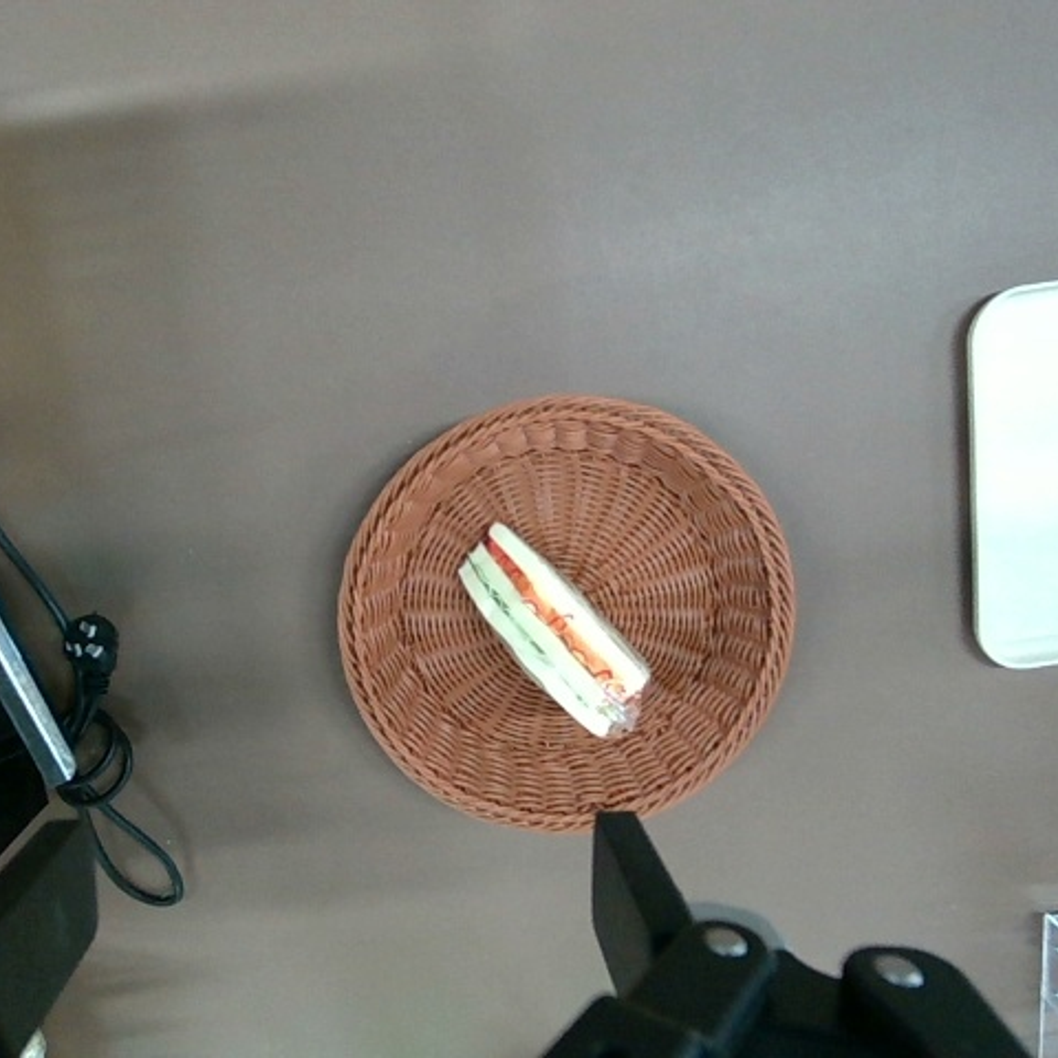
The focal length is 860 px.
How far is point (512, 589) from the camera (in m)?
0.543
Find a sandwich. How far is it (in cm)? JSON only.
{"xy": [549, 631], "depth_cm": 51.4}
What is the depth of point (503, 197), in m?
0.553
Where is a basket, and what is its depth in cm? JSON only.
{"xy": [691, 508], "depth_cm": 57.6}
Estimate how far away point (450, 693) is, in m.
0.611
